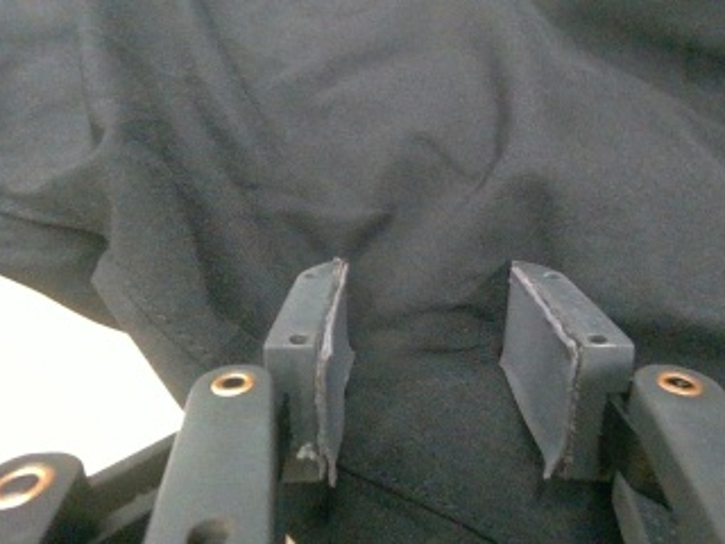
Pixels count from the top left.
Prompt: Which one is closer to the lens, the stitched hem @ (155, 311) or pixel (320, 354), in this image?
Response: Looking at the stitched hem @ (155, 311) and pixel (320, 354), the camera sits closer to pixel (320, 354).

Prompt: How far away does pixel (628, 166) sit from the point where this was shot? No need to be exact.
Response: Pixel (628, 166) lies at roughly 134 millimetres from the camera.

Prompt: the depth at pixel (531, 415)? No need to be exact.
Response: In this image, the depth of pixel (531, 415) is roughly 88 millimetres.

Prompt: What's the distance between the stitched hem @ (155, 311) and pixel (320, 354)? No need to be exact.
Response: The 3D distance between the stitched hem @ (155, 311) and pixel (320, 354) comes to 55 millimetres.

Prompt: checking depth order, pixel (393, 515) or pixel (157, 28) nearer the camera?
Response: Looking at pixel (393, 515) and pixel (157, 28), the camera sits closer to pixel (393, 515).

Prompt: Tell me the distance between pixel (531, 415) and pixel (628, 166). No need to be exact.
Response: A string stretched from pixel (531, 415) to pixel (628, 166) would measure 84 millimetres.

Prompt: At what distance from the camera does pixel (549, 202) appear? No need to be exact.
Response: The depth of pixel (549, 202) is 126 millimetres.

